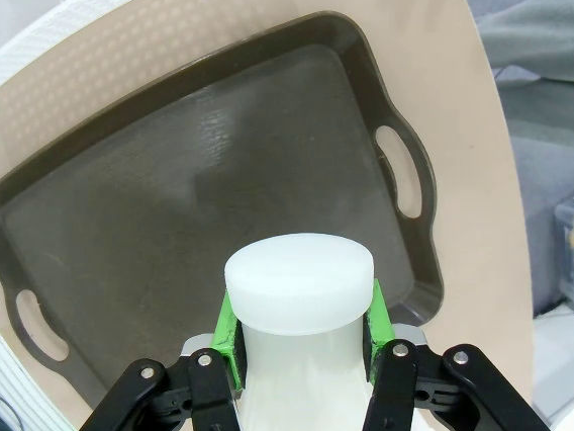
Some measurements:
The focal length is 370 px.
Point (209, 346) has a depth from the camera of 112 mm.
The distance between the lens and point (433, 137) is 303 mm.
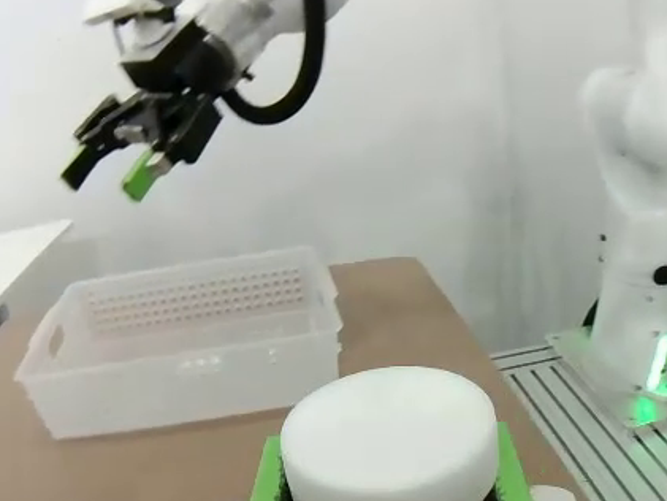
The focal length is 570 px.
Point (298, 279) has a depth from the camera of 632 mm.
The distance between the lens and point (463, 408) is 128 mm.
